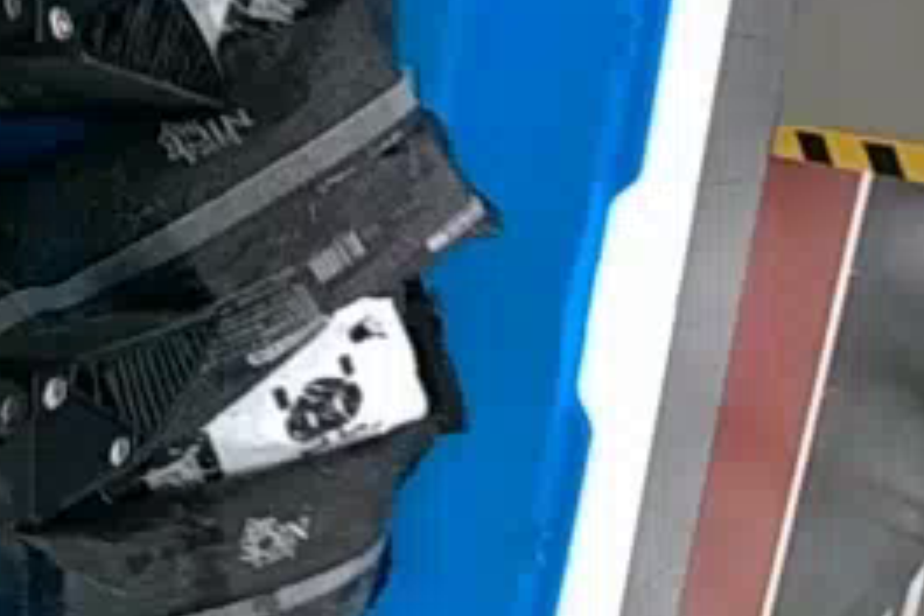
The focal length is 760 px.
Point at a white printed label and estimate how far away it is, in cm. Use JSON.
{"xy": [341, 393], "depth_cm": 23.3}
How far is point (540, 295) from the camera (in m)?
0.26
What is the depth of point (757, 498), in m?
2.92
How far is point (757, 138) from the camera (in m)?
2.15
